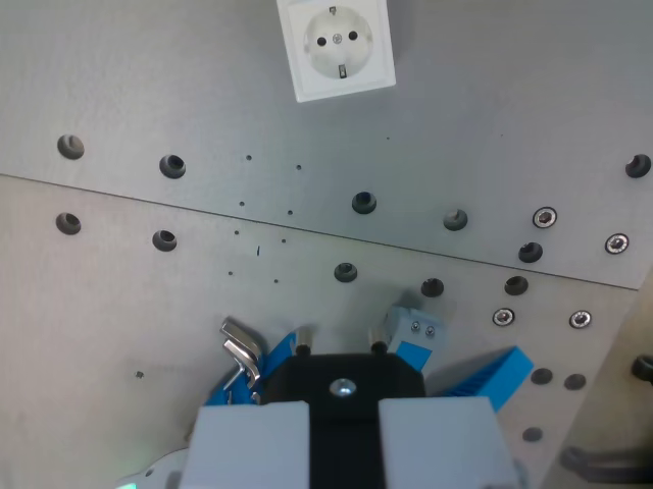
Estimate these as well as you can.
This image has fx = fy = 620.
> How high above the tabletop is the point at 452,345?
0.0 cm
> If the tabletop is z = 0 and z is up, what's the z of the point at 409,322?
3.5 cm
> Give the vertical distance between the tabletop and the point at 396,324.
3.4 cm
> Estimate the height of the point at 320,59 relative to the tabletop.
3.7 cm
